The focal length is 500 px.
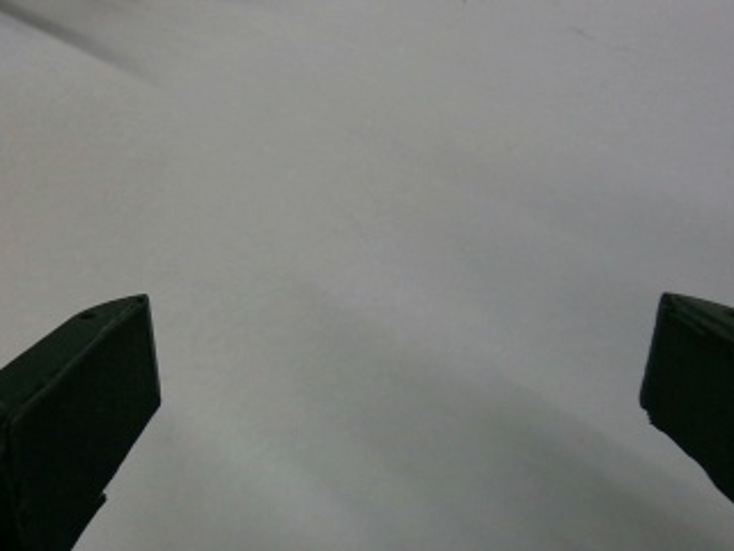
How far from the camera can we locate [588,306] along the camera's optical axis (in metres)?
0.146

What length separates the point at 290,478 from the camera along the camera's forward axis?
0.129 m

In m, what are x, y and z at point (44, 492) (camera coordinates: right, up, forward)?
(-0.040, -0.027, 0.061)

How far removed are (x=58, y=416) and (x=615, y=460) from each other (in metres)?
0.120

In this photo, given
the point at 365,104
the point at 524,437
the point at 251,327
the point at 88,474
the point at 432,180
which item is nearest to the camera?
the point at 88,474

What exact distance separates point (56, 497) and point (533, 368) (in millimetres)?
114

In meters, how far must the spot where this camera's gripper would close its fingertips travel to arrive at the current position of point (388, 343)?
0.037

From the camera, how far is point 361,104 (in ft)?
0.682

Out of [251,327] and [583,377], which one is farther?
[251,327]

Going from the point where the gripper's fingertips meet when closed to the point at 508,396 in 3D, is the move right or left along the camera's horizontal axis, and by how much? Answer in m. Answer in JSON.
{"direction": "right", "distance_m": 0.032}

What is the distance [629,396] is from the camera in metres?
0.131

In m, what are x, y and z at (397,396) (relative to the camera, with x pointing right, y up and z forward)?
(0.008, -0.033, 0.138)

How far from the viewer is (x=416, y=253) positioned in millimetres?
164

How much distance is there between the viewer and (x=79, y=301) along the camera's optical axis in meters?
0.168

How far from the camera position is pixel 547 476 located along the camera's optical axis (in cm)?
12.2

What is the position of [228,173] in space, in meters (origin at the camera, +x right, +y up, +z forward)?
(-0.055, 0.040, 0.195)

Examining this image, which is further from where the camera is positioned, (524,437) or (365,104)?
(365,104)

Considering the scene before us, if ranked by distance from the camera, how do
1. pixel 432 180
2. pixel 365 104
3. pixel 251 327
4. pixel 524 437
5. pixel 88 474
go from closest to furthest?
pixel 88 474
pixel 524 437
pixel 251 327
pixel 432 180
pixel 365 104

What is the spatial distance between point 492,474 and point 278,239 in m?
0.100

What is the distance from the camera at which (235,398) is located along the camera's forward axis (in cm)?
14.3

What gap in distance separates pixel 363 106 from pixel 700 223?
0.129 metres

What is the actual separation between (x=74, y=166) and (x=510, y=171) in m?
0.178

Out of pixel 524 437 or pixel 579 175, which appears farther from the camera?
pixel 579 175

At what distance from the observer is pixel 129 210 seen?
190mm

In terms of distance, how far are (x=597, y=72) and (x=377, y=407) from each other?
0.533 ft

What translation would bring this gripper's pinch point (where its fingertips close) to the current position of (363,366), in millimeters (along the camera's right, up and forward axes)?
(-7, -20, 31)

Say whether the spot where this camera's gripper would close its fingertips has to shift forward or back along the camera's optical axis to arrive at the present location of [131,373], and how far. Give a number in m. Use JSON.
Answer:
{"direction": "back", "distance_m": 0.031}
